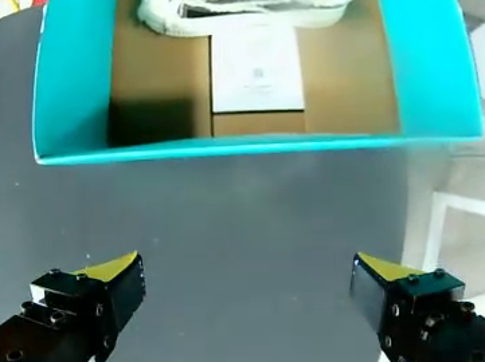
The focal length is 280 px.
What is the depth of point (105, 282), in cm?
8.0
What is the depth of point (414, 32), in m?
0.280
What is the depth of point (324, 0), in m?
0.285
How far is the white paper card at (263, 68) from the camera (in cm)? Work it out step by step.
Actual size ≈ 11.1 cm
Edges: (213, 70), (300, 67)
Size in the image = √((300 - 213)² + (70 - 67)²) = 87 px
Depth = focal length × actual size / size in the image = 280 × 11.1 / 87 = 35.7 cm
